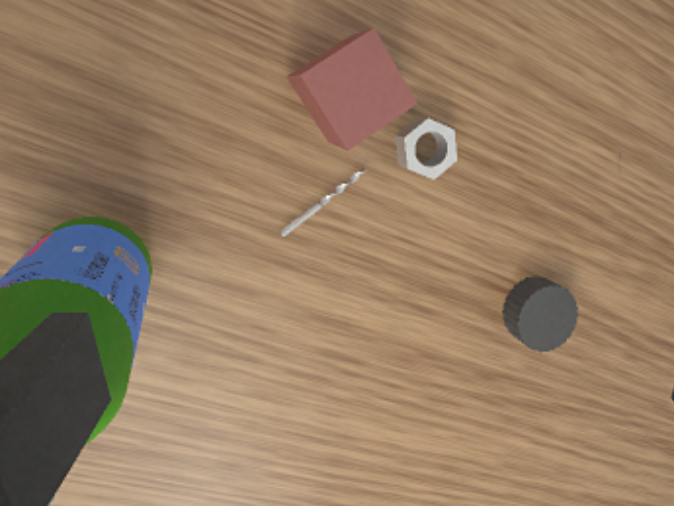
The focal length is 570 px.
Depth reading at the block near <352, 88>? Round it. Spell it out.
Answer: twenty-three centimetres
Please give distance of the nut near <440, 153> from the block near <352, 88>. Round it. Spell it out.
Answer: seven centimetres
Which object lies further away from the lens, the nut near <440, 153> or point <358, 467>?
Answer: point <358, 467>
Where along the depth axis is the cap near <540, 313>, counting from the camera? Round it. Spell it out.
Answer: thirty centimetres
How much farther away does point <665, 110> sit than point <168, 110>? Round it. Spell it out.
Answer: six centimetres
What's the distance to point <274, 231> from the camera position? Round it. Spell it out.
Answer: twenty-seven centimetres
